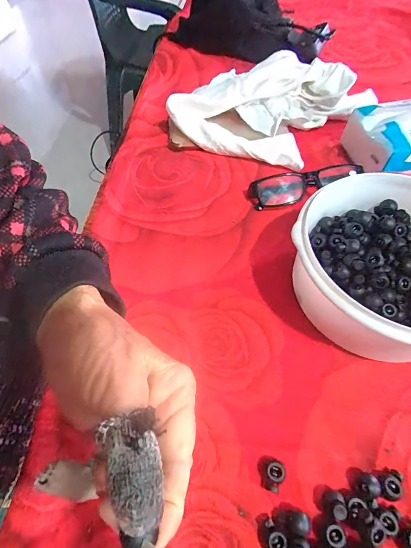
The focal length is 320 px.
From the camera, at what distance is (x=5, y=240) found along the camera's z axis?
218mm

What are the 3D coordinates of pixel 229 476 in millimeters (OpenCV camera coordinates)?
(17, 142, 224)

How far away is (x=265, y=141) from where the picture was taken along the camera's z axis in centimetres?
41.5

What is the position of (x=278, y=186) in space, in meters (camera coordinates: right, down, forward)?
(0.087, -0.104, 0.377)

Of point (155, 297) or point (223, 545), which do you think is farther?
point (155, 297)

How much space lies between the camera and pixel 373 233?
0.296 metres

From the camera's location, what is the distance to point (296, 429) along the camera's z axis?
24.0cm

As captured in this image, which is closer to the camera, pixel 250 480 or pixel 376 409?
pixel 250 480

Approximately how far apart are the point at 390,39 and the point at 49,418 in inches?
33.01

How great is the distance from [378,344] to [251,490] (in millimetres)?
139

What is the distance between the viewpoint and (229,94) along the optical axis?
427 mm

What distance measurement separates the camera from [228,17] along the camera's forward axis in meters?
0.567

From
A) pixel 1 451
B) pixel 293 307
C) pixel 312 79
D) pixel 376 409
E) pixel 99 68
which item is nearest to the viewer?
pixel 1 451

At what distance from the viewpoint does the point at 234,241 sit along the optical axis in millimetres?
348

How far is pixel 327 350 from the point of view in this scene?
277mm

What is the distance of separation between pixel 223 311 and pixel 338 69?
382 mm

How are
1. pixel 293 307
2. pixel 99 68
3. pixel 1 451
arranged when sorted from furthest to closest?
pixel 99 68 > pixel 293 307 > pixel 1 451

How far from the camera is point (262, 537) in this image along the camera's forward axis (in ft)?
0.672

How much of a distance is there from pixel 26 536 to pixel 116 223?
0.866 ft

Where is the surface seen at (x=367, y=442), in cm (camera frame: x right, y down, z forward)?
(12.0, 12.5, 23.6)

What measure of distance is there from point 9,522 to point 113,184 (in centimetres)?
31.5

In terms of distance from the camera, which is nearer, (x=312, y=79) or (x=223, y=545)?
(x=223, y=545)

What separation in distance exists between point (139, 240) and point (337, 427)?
0.246 meters
